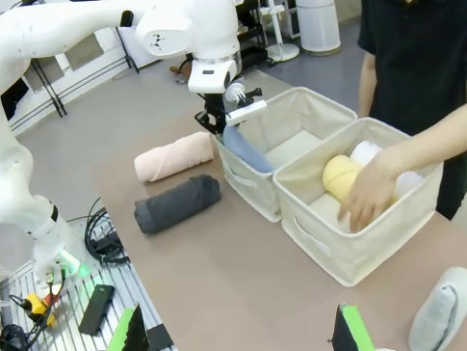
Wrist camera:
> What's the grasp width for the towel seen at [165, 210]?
73 mm
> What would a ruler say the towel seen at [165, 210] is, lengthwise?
208 mm
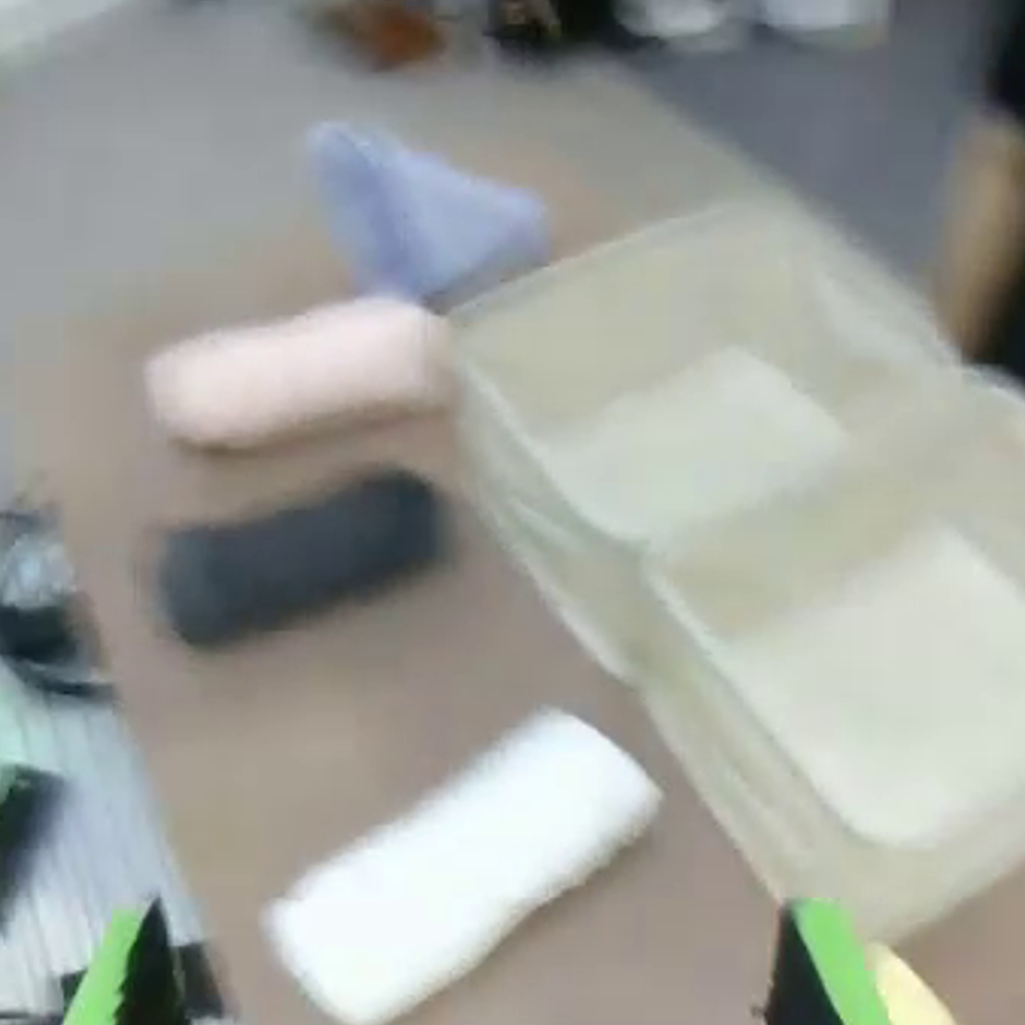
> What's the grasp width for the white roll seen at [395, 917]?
84 mm
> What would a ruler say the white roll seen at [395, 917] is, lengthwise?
216 mm
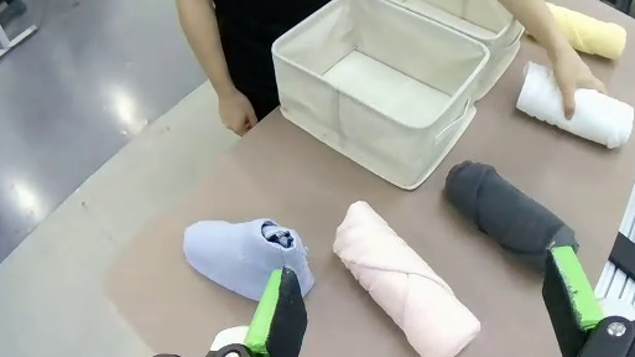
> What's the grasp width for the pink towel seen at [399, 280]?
75 mm
